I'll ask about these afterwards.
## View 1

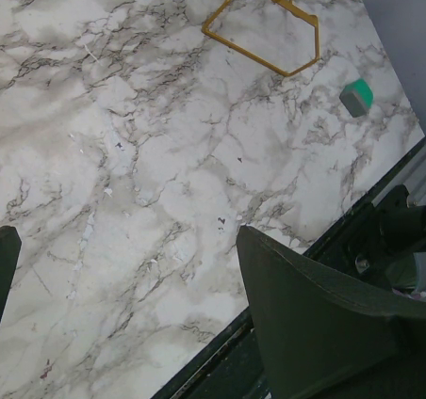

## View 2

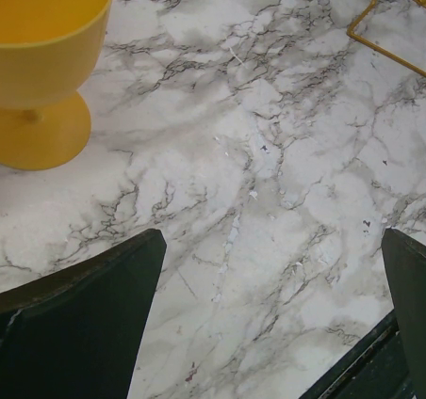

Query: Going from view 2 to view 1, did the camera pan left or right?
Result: right
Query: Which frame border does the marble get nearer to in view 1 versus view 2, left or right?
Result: left
